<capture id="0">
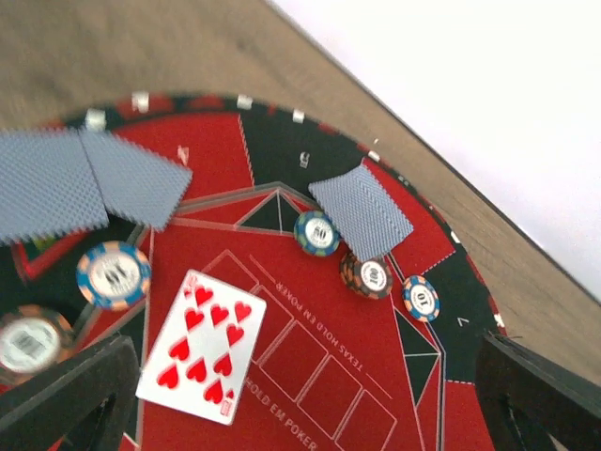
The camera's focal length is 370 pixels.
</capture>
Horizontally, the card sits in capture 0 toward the left.
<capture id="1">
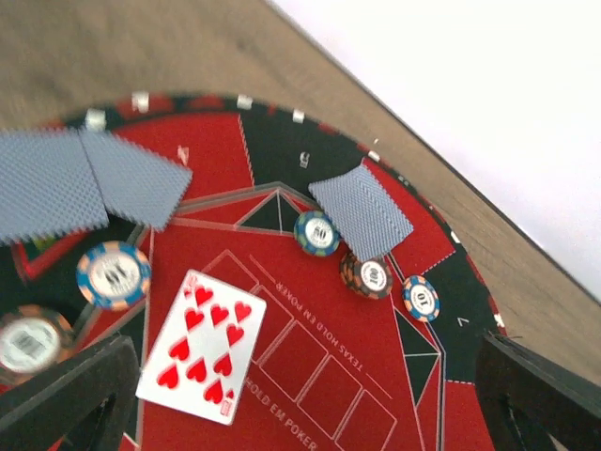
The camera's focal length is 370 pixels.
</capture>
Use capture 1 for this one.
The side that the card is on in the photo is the left.
